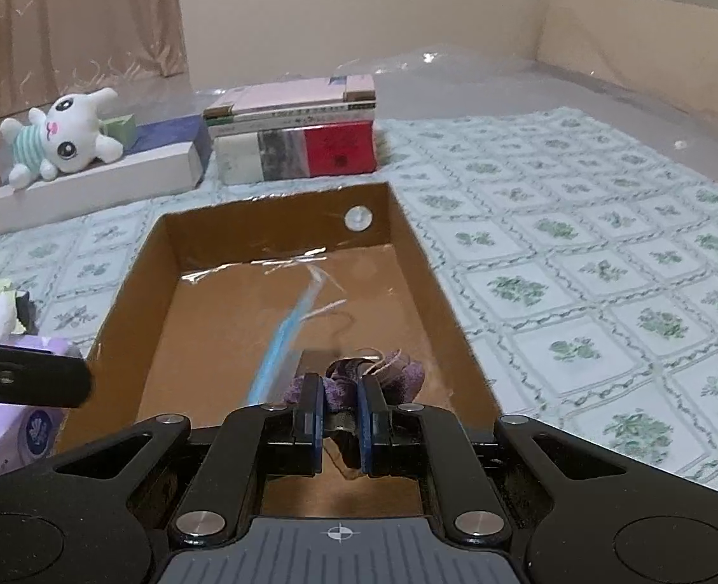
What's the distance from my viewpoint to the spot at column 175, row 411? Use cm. 29.5cm
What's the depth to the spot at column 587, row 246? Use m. 0.452m
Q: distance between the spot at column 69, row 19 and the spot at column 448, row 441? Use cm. 239.8cm
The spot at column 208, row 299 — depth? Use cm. 40.1cm
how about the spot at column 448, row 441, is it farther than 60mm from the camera yes
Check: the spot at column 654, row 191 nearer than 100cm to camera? yes
